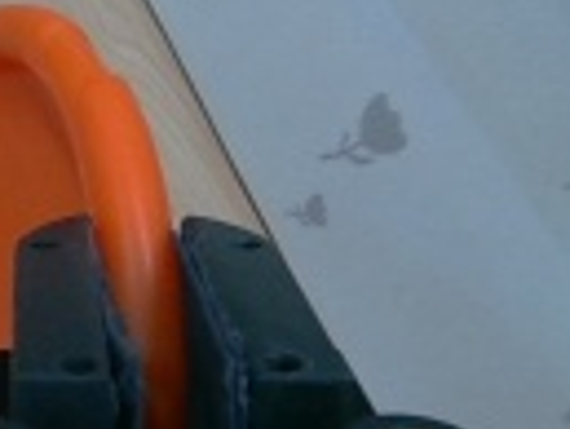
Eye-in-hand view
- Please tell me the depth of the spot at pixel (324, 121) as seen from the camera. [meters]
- 0.321 m
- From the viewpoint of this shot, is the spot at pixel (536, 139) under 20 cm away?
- No
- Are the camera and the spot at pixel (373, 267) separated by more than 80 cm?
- No
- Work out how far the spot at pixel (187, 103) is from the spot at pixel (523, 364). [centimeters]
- 16.5 cm
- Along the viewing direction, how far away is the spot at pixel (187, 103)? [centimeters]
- 38.0 cm
